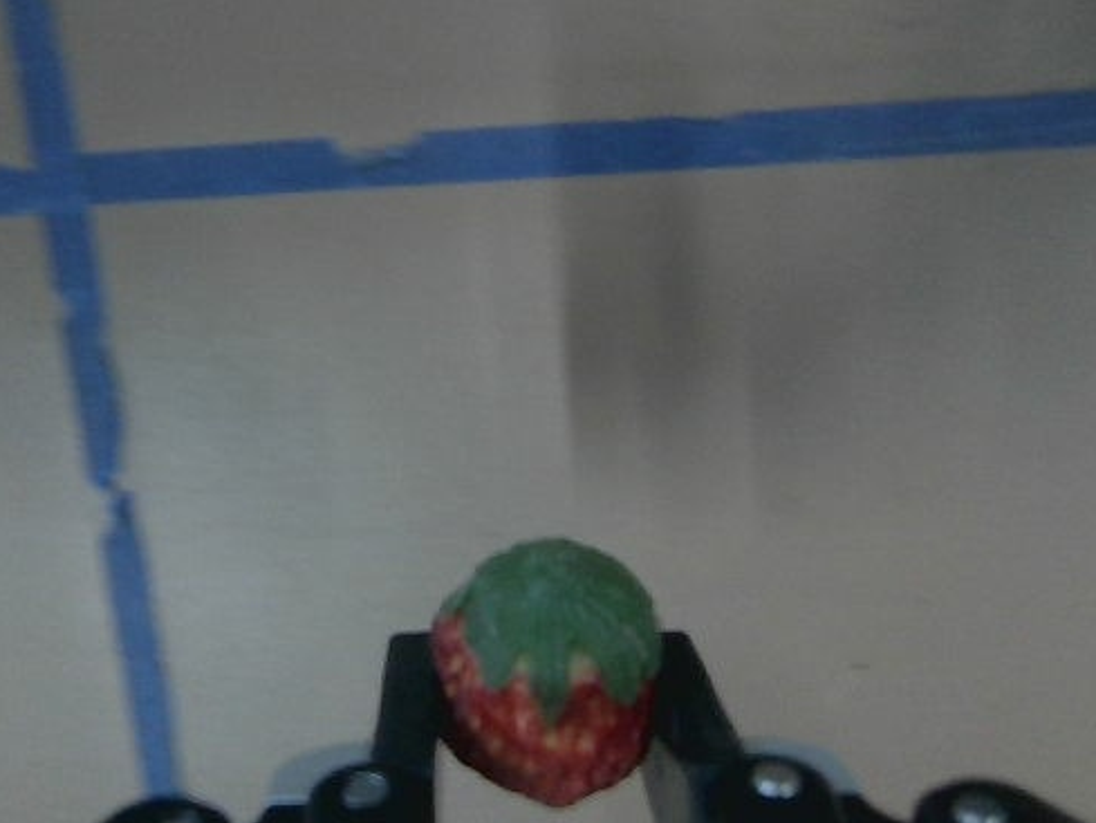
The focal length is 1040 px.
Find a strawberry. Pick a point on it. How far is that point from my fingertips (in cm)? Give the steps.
Where the fingertips would meet: at (539, 699), depth ≈ 16.0 cm
Strawberry: at (550, 640), depth ≈ 12.6 cm
Ahead = object depth - fingertip depth = 12.6 - 16.0 = -3.4 cm
Right of the fingertips ≈ -0.1 cm
Down from the fingertips ≈ -2.0 cm
Straight-line distance = √(ahead² + right² + down²) = √((-3.4)² + (-0.1)² + (-2.0)²) = 3.9 cm
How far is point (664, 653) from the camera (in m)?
0.147
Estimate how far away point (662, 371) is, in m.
0.202
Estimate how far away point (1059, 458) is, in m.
0.202
